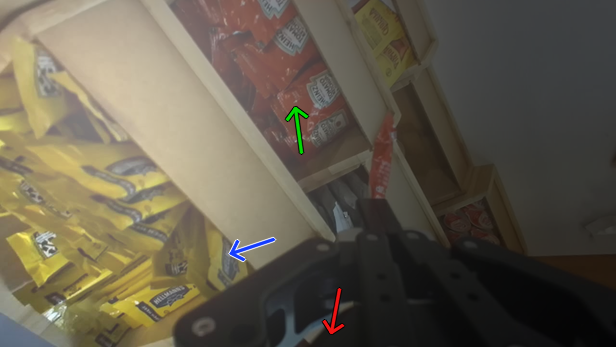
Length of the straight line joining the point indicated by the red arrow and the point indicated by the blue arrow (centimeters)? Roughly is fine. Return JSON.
{"estimate_cm": 9}
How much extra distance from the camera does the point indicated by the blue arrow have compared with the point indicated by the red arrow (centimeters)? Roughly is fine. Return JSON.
{"estimate_cm": 8}
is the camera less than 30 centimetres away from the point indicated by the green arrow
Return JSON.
{"estimate": true}
